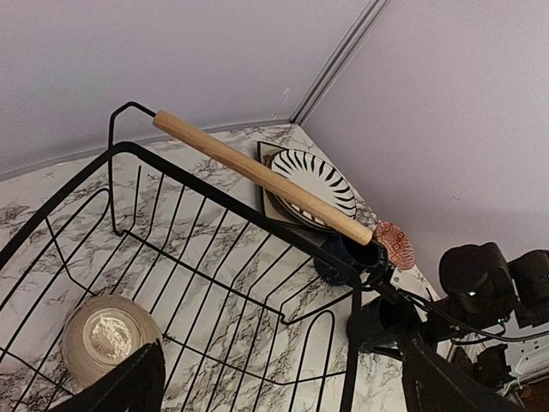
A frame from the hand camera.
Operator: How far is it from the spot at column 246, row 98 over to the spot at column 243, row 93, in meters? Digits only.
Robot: 0.023
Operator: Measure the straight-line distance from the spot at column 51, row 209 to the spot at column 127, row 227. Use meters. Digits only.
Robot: 0.184
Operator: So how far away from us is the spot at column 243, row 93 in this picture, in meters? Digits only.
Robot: 0.585
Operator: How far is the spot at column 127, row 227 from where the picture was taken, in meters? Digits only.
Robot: 0.375
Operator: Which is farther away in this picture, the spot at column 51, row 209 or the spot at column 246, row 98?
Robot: spot at column 246, row 98
